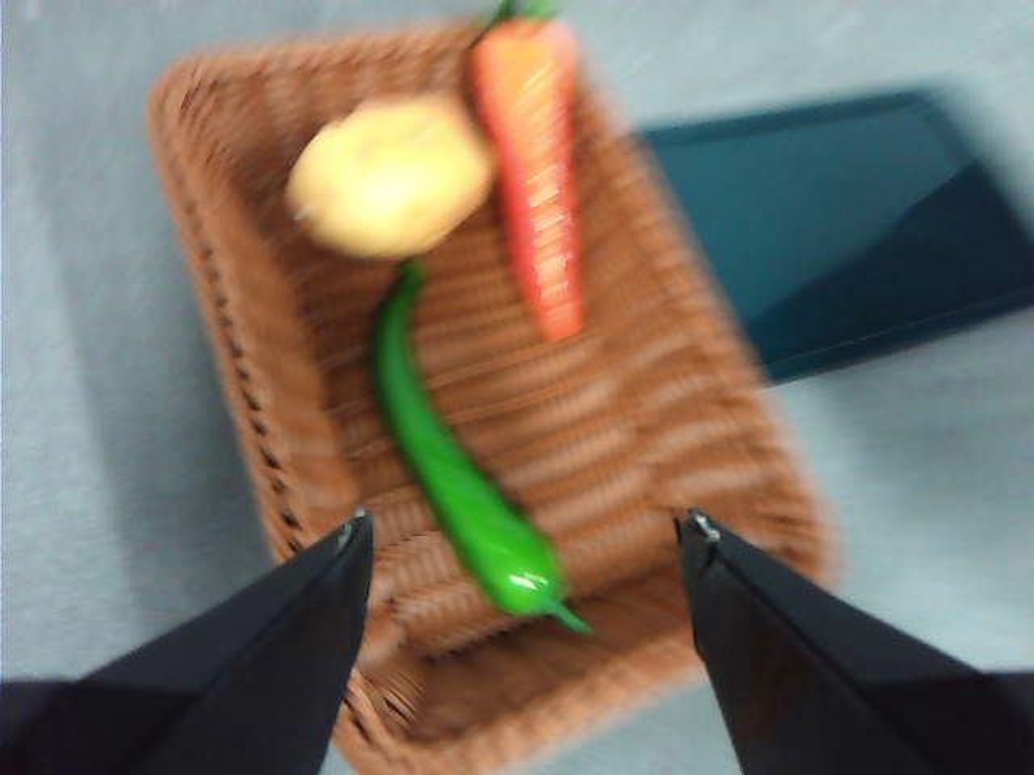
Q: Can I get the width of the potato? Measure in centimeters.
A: 6.2cm
